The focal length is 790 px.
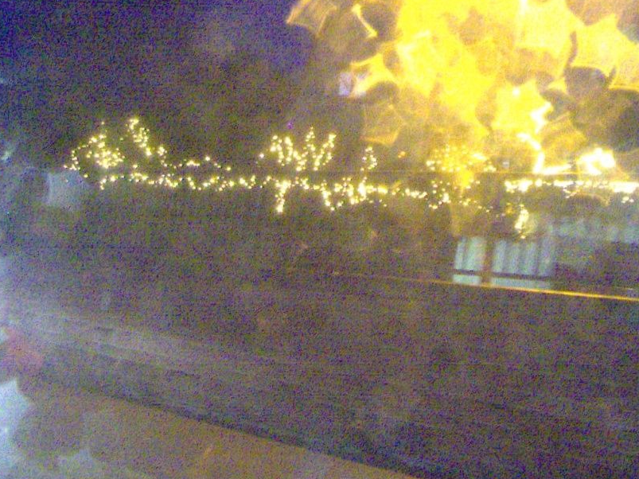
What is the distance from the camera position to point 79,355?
919 centimetres

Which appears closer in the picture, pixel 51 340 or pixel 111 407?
pixel 111 407

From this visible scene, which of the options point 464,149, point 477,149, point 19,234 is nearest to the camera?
point 19,234

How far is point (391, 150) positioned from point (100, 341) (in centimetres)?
1674

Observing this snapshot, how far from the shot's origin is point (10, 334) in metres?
10.2

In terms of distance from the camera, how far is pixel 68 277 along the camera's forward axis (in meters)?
9.65

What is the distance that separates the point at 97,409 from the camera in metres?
8.74

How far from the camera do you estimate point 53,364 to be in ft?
31.4

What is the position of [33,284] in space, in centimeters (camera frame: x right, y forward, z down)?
(-375, 1013, 57)

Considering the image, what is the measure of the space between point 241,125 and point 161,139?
10.2m

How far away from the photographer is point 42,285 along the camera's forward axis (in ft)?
32.7

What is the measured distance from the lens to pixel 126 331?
893 cm

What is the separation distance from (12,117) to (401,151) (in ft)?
80.1

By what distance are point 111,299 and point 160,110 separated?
42.0 ft

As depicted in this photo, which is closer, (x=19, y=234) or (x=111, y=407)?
(x=111, y=407)

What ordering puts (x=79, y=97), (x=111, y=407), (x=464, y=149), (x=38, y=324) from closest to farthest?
(x=111, y=407) → (x=38, y=324) → (x=464, y=149) → (x=79, y=97)

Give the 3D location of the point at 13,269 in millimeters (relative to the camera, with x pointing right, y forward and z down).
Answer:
(-4068, 10311, 389)

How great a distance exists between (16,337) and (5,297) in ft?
1.95

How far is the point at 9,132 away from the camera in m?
34.8

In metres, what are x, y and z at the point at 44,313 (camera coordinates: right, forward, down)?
(-3.50, 9.83, 0.91)

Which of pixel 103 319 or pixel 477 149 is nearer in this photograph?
pixel 103 319

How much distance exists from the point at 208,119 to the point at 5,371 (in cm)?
1239

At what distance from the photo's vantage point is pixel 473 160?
63.3 ft
